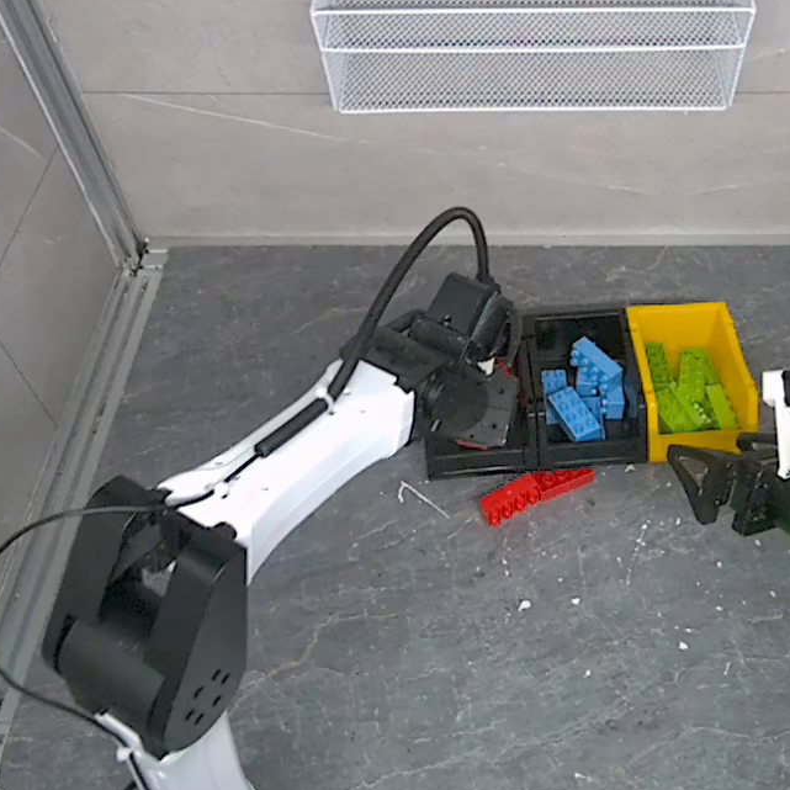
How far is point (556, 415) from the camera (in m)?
1.009
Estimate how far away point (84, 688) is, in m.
0.491
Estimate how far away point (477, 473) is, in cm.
98.6
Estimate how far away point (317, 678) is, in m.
0.861
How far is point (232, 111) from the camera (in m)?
1.105
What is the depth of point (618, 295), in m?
1.175
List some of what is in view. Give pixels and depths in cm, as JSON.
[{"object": "green lego brick", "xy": [682, 408], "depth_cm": 103.4}, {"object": "green lego brick", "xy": [720, 411], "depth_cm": 101.9}, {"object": "blue long lego brick", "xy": [586, 428], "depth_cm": 99.7}, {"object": "green long lego brick", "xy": [693, 369], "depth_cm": 105.1}, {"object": "white wire mesh basket", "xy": [395, 40], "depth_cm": 90.3}]
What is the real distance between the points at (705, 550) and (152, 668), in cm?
61.9
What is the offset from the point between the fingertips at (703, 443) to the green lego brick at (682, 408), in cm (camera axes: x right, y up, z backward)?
1.3, 1.5, -17.8
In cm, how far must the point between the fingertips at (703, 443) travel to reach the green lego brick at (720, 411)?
17.3
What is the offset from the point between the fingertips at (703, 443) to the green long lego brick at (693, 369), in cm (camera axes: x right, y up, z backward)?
2.9, 6.0, -19.6
